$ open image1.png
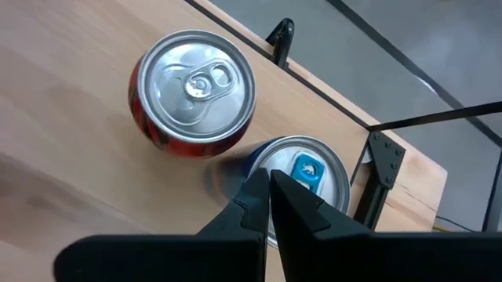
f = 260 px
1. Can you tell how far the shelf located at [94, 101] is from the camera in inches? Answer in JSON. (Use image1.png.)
{"result_in": 8.4}
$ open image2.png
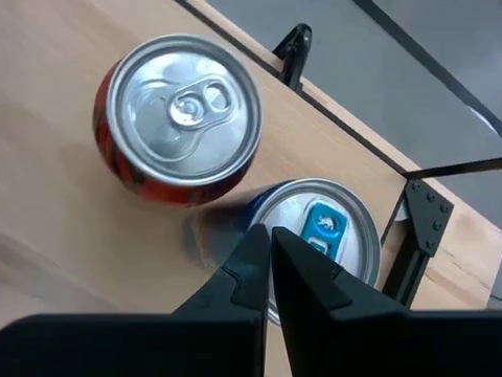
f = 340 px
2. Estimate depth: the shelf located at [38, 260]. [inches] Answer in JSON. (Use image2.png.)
{"result_in": 8.1}
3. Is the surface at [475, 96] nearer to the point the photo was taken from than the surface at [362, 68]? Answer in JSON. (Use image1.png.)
{"result": false}
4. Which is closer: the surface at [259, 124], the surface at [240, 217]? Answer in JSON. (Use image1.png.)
{"result": "surface at [240, 217]"}
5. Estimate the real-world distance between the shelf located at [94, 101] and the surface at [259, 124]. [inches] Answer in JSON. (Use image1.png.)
{"result_in": 5.9}
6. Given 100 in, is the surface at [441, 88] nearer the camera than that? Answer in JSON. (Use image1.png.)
{"result": true}
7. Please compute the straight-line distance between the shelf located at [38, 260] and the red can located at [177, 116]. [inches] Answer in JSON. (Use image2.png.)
{"result_in": 6.1}
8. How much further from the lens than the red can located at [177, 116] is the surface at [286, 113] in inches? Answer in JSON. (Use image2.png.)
{"result_in": 6.0}
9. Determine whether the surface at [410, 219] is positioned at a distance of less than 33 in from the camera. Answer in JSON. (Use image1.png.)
{"result": true}
